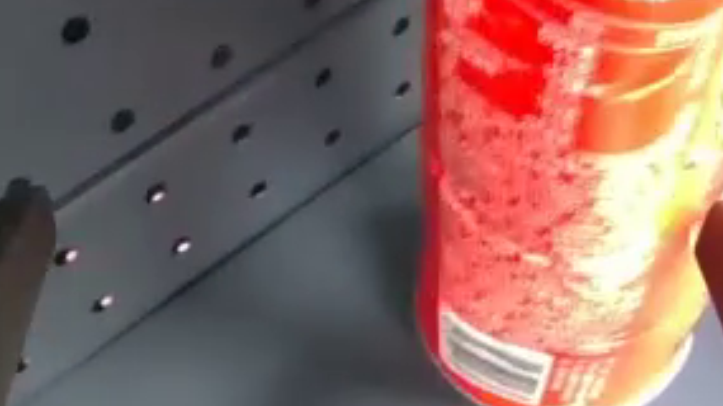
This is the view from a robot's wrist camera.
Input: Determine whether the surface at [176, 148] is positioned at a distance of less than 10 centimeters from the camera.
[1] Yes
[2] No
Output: 2
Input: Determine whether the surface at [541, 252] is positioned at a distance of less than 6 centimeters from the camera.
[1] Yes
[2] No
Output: 2
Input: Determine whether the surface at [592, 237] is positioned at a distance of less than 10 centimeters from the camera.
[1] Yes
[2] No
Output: 2
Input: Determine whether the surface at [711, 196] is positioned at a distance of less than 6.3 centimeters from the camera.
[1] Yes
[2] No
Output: 2
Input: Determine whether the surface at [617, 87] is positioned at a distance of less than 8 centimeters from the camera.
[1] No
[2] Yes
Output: 1
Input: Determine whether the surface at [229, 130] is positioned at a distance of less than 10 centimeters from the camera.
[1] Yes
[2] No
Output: 2
